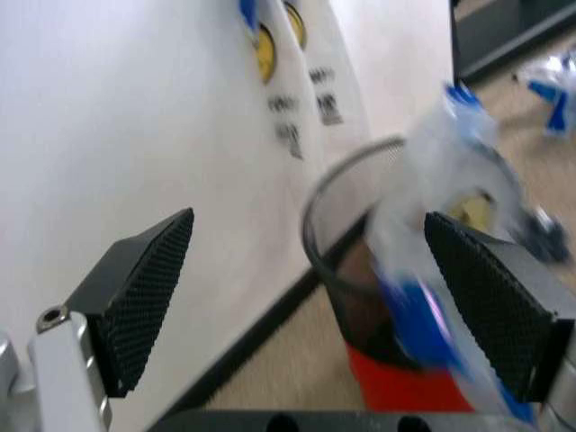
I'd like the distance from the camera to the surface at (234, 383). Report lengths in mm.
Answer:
Approximately 596 mm.
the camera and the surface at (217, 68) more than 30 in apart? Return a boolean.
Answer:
false
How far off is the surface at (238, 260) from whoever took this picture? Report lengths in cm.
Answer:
56.9 cm, roughly.
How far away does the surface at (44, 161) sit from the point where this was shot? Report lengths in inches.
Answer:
It's 14.9 in away.
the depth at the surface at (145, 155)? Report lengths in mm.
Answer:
I'd say 443 mm.
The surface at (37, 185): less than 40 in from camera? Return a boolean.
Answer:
true
